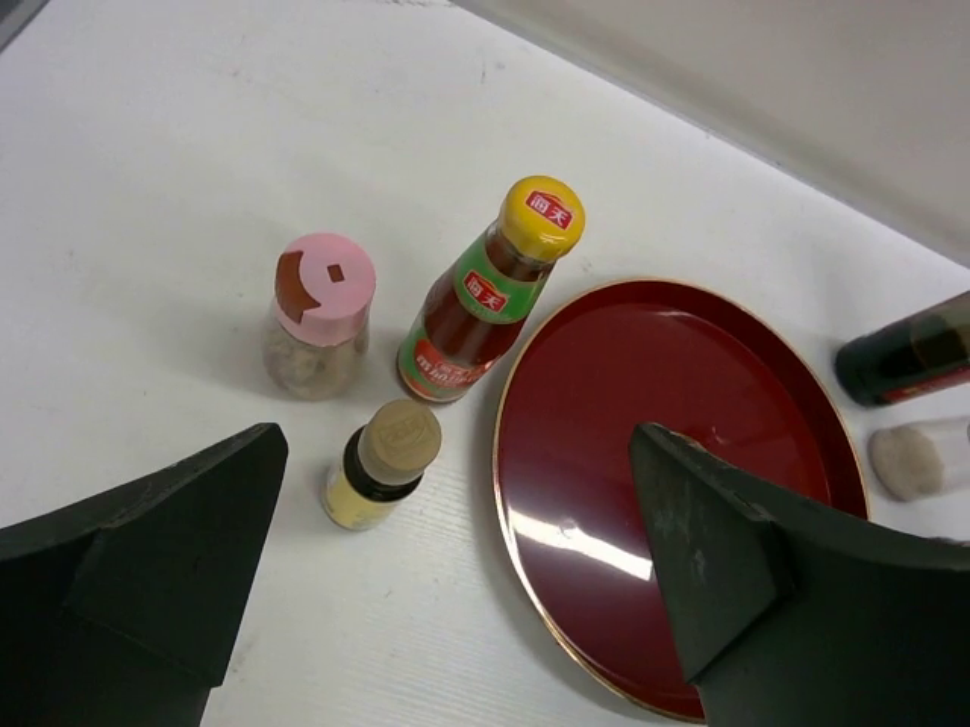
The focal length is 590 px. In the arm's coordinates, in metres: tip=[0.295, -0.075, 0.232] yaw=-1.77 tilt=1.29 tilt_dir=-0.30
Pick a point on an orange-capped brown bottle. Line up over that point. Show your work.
Orange-capped brown bottle: at (488, 296)
Spot straight below the gripper: (340, 537)
Error right in the image ≈ 0.039 m
Error up in the image ≈ 0.089 m
Image right, in the arm's axes = (cos(yaw), sin(yaw)) = (cos(-1.77), sin(-1.77)) = (-0.198, -0.980)
Image up, in the arm's axes = (-sin(yaw), cos(yaw)) = (0.980, -0.198)
Move = error right * image right + error up * image up = 0.039 * (-0.198, -0.980) + 0.089 * (0.980, -0.198) = (0.079, -0.056) m
Goal = tip + move = (0.295, -0.075) + (0.079, -0.056) = (0.374, -0.131) m
Distance to move = sqrt(0.079^2 + (-0.056)^2) = 0.097 m
Lined up before moving (within 0.02 m)? 0.097 >= 0.02, so no
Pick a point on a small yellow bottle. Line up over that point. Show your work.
Small yellow bottle: at (381, 465)
Spot straight below the gripper: (340, 537)
Error right in the image ≈ -0.003 m
Error up in the image ≈ 0.011 m
Image right, in the arm's axes = (cos(yaw), sin(yaw)) = (cos(-1.77), sin(-1.77)) = (-0.198, -0.980)
Image up, in the arm's axes = (-sin(yaw), cos(yaw)) = (0.980, -0.198)
Move = error right * image right + error up * image up = -0.003 * (-0.198, -0.980) + 0.011 * (0.980, -0.198) = (0.011, 0.001) m
Goal = tip + move = (0.295, -0.075) + (0.011, 0.001) = (0.306, -0.074) m
Distance to move = sqrt(0.011^2 + 0.001^2) = 0.011 m
Lined up before moving (within 0.02 m)? 0.011 < 0.02, so yes
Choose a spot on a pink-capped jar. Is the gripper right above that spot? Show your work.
Pink-capped jar: at (320, 314)
Spot straight below the gripper: (340, 537)
Error right in the image ≈ -0.030 m
Error up in the image ≈ 0.087 m
Image right, in the arm's axes = (cos(yaw), sin(yaw)) = (cos(-1.77), sin(-1.77)) = (-0.198, -0.980)
Image up, in the arm's axes = (-sin(yaw), cos(yaw)) = (0.980, -0.198)
Move = error right * image right + error up * image up = -0.030 * (-0.198, -0.980) + 0.087 * (0.980, -0.198) = (0.091, 0.012) m
Goal = tip + move = (0.295, -0.075) + (0.091, 0.012) = (0.386, -0.063) m
Distance to move = sqrt(0.091^2 + 0.012^2) = 0.092 m
Lined up (within 0.02 m)? 0.092 >= 0.02, so no
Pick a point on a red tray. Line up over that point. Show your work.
Red tray: at (607, 409)
Spot straight below the gripper: (340, 537)
Error right in the image ≈ 0.180 m
Error up in the image ≈ 0.093 m
Image right, in the arm's axes = (cos(yaw), sin(yaw)) = (cos(-1.77), sin(-1.77)) = (-0.198, -0.980)
Image up, in the arm's axes = (-sin(yaw), cos(yaw)) = (0.980, -0.198)
Move = error right * image right + error up * image up = 0.180 * (-0.198, -0.980) + 0.093 * (0.980, -0.198) = (0.056, -0.195) m
Goal = tip + move = (0.295, -0.075) + (0.056, -0.195) = (0.351, -0.270) m
Distance to move = sqrt(0.056^2 + (-0.195)^2) = 0.203 m
Lined up before moving (within 0.02 m)? 0.203 >= 0.02, so no
